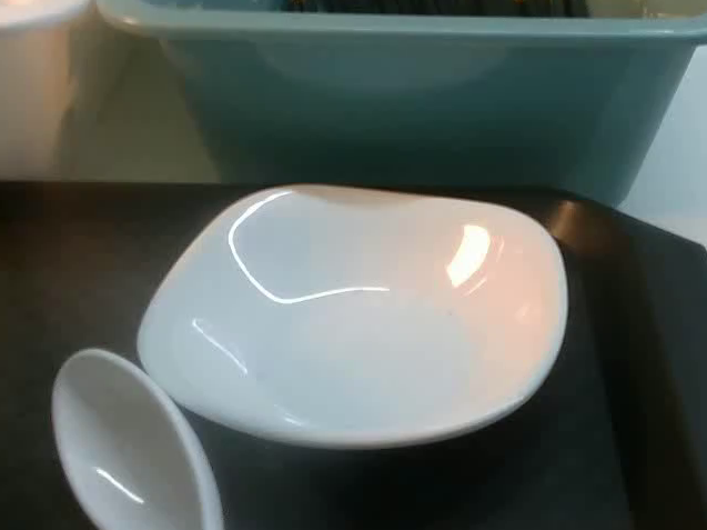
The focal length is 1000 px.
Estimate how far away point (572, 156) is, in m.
0.400
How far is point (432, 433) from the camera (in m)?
0.275
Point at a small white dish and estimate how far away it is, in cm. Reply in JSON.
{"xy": [359, 328], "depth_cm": 32.9}
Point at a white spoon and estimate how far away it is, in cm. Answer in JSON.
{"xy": [137, 481], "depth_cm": 27.3}
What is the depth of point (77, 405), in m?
0.288
